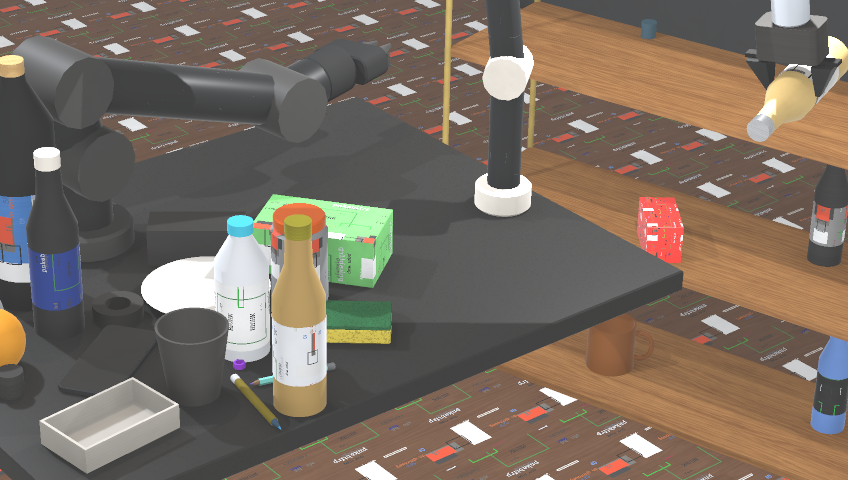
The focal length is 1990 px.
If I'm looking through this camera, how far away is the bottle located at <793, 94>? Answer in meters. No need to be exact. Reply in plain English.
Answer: The bottle located at <793, 94> is at a depth of 2.5 metres.
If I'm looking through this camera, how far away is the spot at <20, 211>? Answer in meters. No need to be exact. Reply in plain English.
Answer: The spot at <20, 211> is at a depth of 2.4 metres.
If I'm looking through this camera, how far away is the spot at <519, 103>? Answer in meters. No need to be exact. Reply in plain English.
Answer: The spot at <519, 103> is at a depth of 2.6 metres.
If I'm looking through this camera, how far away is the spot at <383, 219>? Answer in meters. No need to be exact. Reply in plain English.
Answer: The spot at <383, 219> is at a depth of 2.5 metres.
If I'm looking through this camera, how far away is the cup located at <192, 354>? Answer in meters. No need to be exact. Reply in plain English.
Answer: The cup located at <192, 354> is at a depth of 2.2 metres.
